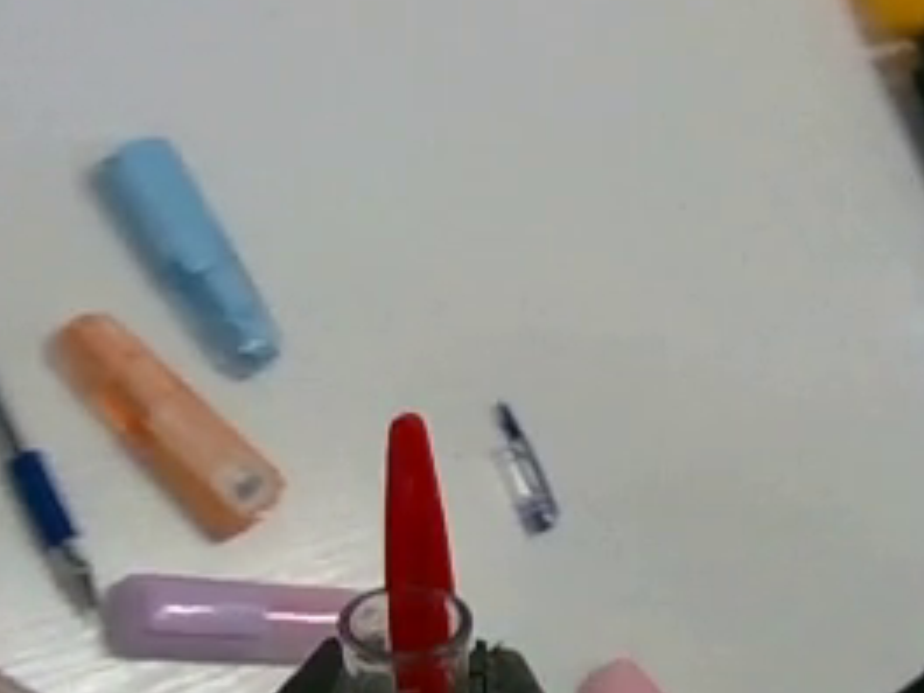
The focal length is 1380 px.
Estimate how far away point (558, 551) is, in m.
0.516
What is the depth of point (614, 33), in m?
0.613
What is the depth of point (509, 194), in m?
0.552
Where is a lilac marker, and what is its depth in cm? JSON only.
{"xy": [162, 617], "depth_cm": 40.9}
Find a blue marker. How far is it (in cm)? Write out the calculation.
Position in the image: (148, 187)
Endpoints: (120, 147), (261, 364)
Size in pixels = √((261 − 120)² + (364 − 147)²) = 259 px
True size ≈ 8.3 cm
Depth = focal length × true size ÷ size in pixels = 1380 × 8.3 ÷ 259 = 44.2 cm
